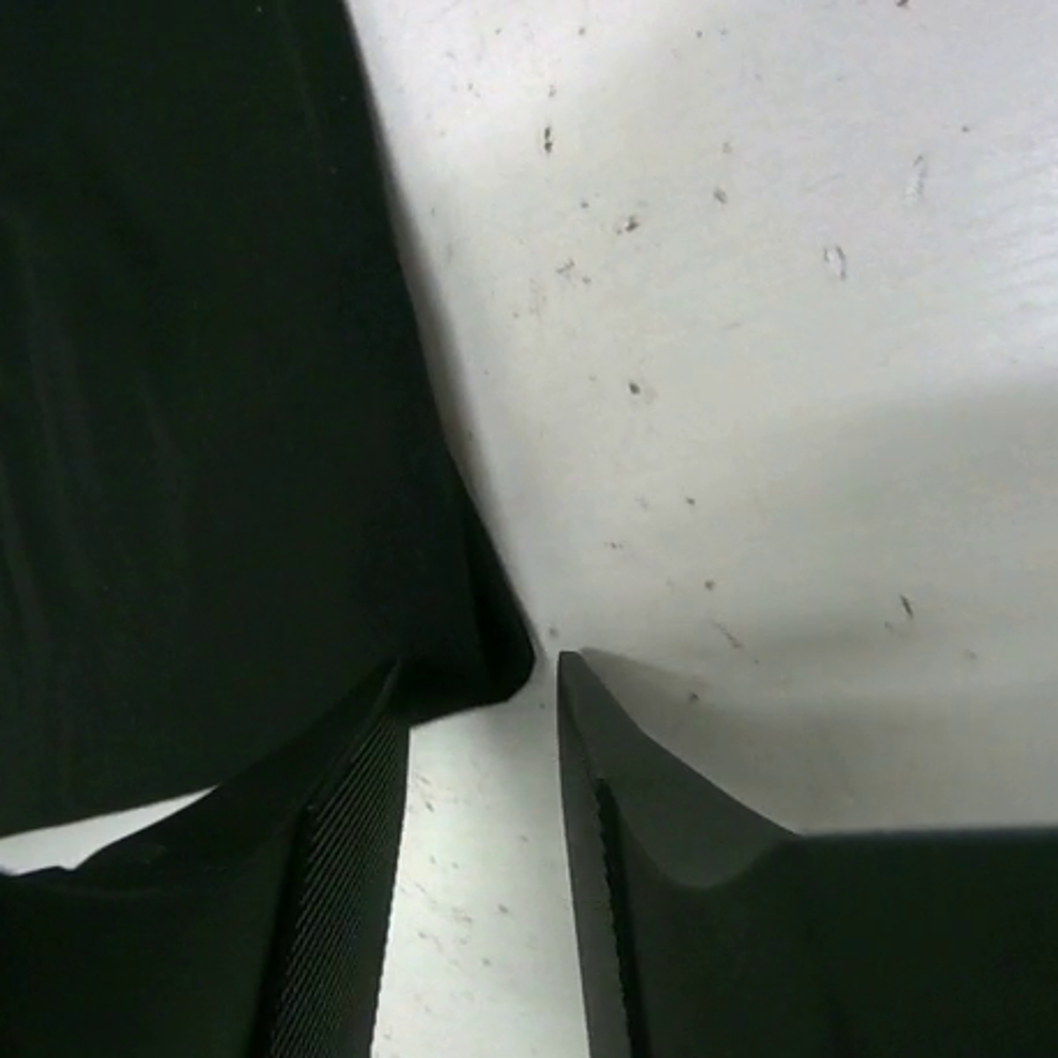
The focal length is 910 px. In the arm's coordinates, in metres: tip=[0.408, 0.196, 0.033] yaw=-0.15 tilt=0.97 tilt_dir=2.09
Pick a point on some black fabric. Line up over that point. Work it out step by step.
Black fabric: pixel (88, 306)
Going straight down, the gripper lands at: (520, 663)
Gap right in the image ≈ -0.134 m
Gap up in the image ≈ 0.070 m
Image right, in the arm's axes = (cos(yaw), sin(yaw)) = (cos(-0.15), sin(-0.15)) = (0.989, -0.149)
Image up, in the arm's axes = (-sin(yaw), cos(yaw)) = (0.149, 0.989)
Move = gap right × image right + gap up × image up = -0.134 × (0.989, -0.149) + 0.070 × (0.149, 0.989) = (-0.122, 0.089) m
New position = tip + move = (0.408, 0.196) + (-0.122, 0.089) = (0.286, 0.285) m
Length of the move = √((-0.122)² + 0.089²) = 0.151 m
Lined up before moving (within 0.02 m)? 0.151 ≥ 0.02, so no
